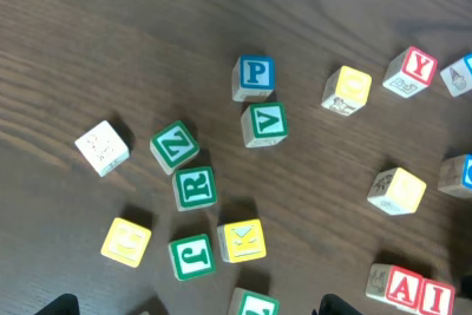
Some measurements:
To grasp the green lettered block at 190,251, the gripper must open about 3 centimetres.
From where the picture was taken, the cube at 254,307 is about 29 centimetres away.
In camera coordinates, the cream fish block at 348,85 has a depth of 34 centimetres.
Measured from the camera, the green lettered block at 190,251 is 29 centimetres away.
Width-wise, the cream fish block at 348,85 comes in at 4 centimetres.
